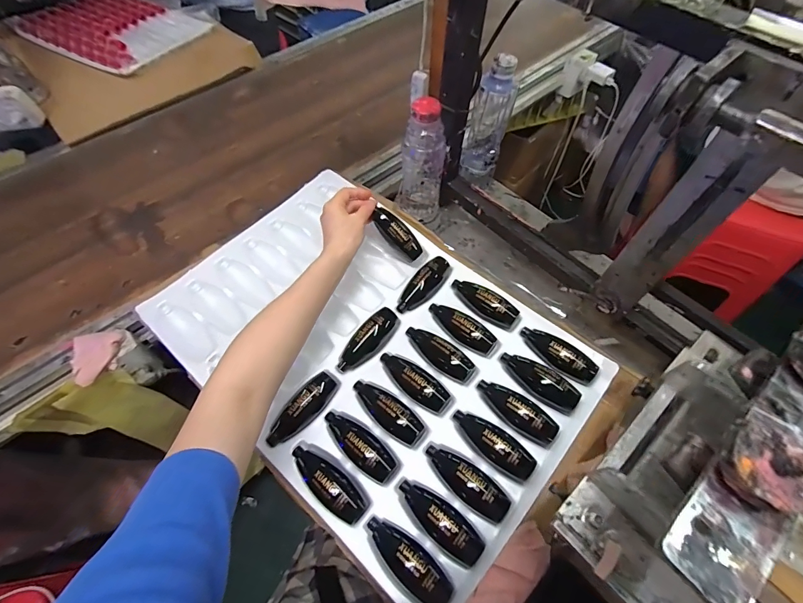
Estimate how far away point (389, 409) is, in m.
0.441
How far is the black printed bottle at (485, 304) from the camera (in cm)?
53.1
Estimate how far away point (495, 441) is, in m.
0.419
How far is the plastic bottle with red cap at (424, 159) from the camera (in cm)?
57.7
